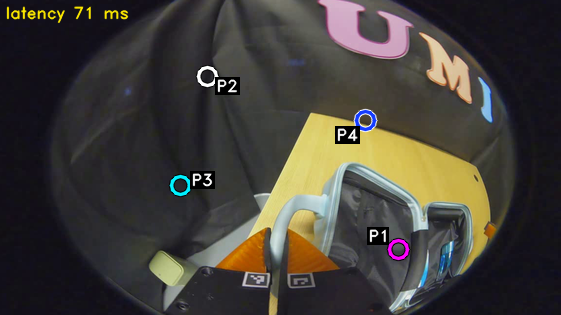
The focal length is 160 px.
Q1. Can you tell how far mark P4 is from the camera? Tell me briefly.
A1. Along the camera's viewing axis, mark P4 is 54.9 cm out.

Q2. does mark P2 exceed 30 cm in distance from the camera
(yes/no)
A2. yes

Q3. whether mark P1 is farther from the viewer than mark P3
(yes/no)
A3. no

